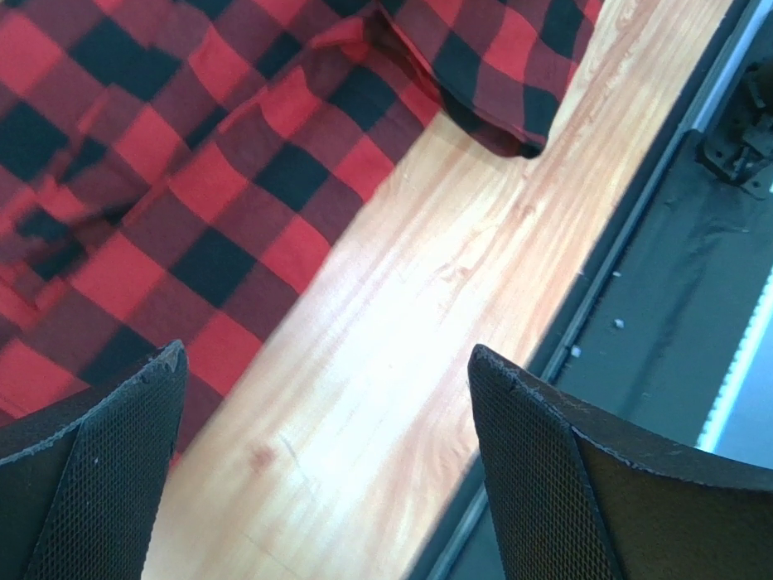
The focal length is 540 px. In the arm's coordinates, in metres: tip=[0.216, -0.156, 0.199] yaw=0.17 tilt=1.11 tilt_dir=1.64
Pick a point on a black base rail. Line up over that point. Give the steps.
Black base rail: at (712, 237)
Where the gripper would land: (268, 389)
Error right in the picture ~ 0.354 m
Error up in the picture ~ 0.126 m
Picture right, in the arm's axes = (cos(yaw), sin(yaw)) = (cos(0.17), sin(0.17)) = (0.986, 0.169)
Picture up, in the arm's axes = (-sin(yaw), cos(yaw)) = (-0.169, 0.986)
Move = error right * picture right + error up * picture up = 0.354 * (0.986, 0.169) + 0.126 * (-0.169, 0.986) = (0.328, 0.184) m
Goal = tip + move = (0.216, -0.156) + (0.328, 0.184) = (0.544, 0.028) m
Distance to move = sqrt(0.328**2 + 0.184**2) = 0.376 m
Lined up to begin with (within 0.02 m)? 0.376 >= 0.02, so no
